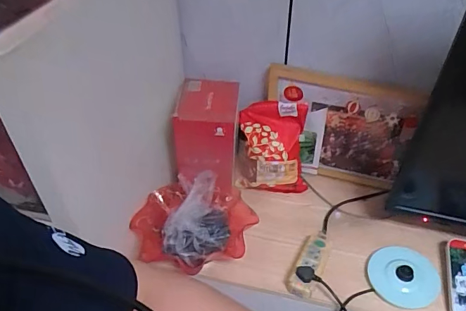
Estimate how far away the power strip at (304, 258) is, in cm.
89.4
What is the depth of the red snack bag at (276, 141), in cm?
102.1
